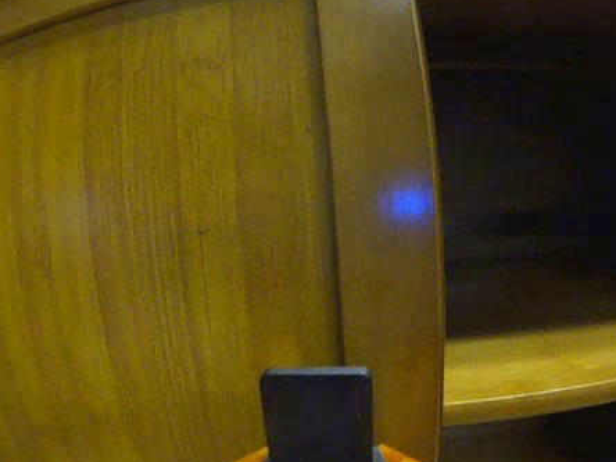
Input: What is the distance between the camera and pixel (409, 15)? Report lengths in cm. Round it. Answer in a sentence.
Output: The z-distance from the camera to pixel (409, 15) is 13 centimeters.
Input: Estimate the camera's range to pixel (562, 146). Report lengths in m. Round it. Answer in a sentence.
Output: The camera is separated from pixel (562, 146) by 0.48 meters.
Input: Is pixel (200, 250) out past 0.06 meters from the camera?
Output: Yes
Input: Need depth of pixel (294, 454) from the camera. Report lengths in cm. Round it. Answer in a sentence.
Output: From where the picture was taken, pixel (294, 454) is about 11 centimeters away.
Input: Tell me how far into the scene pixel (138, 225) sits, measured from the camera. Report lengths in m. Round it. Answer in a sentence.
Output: In this image, the depth of pixel (138, 225) is roughly 0.15 meters.
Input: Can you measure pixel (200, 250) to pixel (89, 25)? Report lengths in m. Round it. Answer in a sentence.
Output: The vector from pixel (200, 250) to pixel (89, 25) has a length of 0.11 meters.
